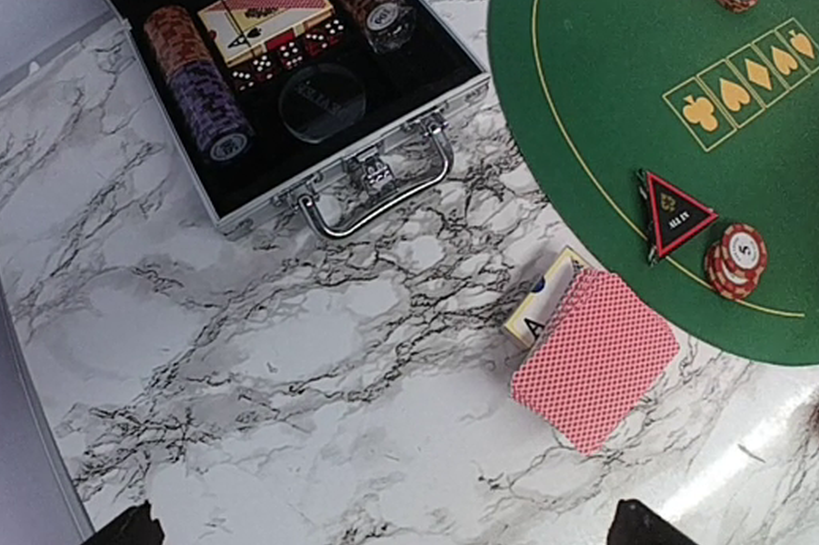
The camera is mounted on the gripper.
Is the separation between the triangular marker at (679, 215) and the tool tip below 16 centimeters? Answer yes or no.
No.
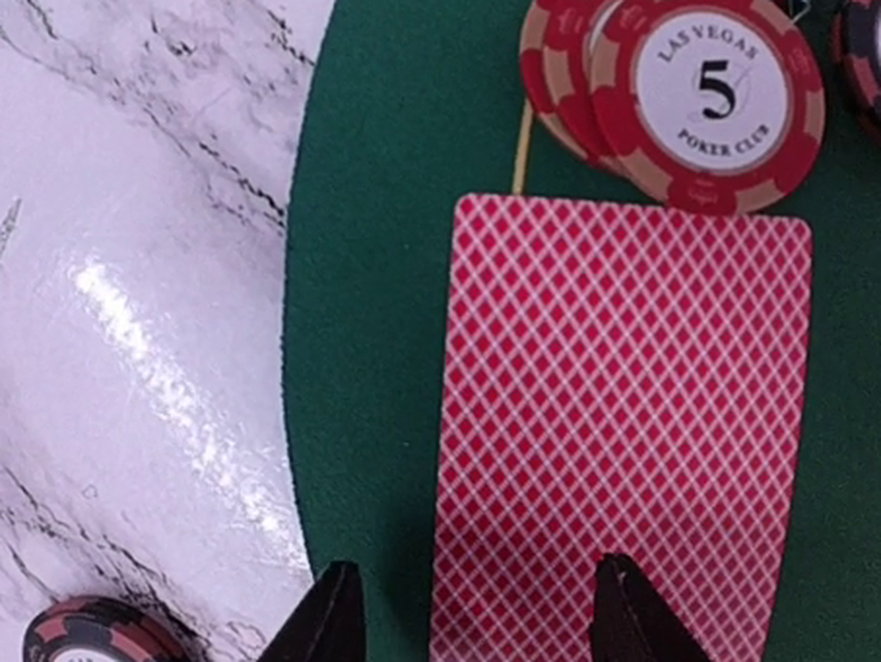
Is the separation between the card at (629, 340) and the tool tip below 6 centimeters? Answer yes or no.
Yes.
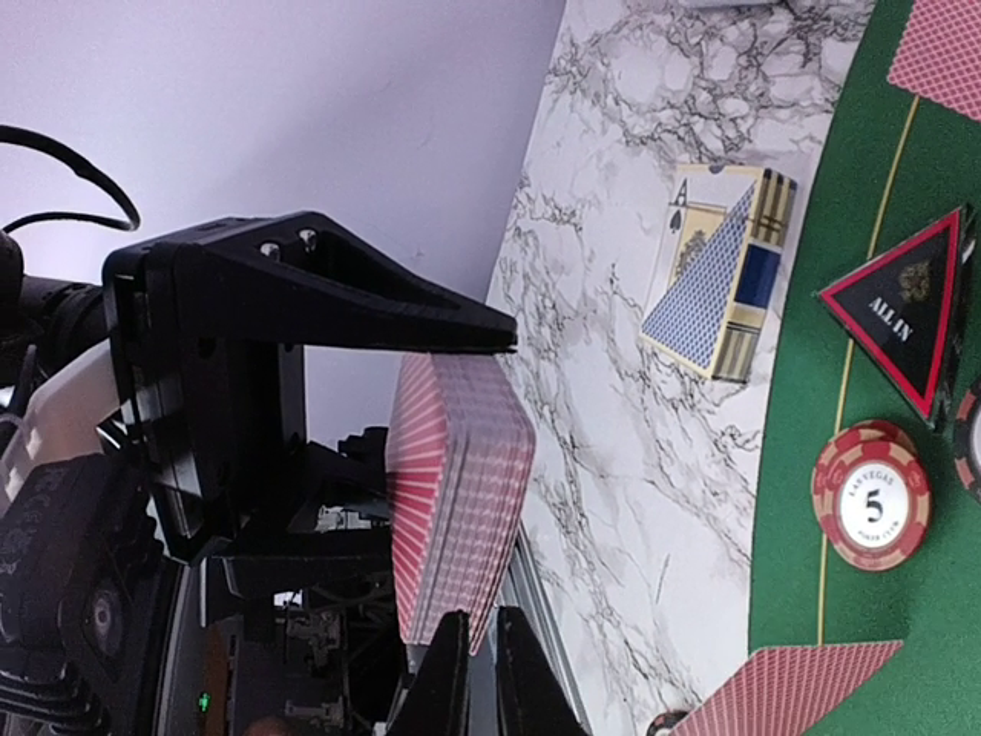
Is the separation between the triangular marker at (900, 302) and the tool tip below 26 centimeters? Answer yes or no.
Yes.
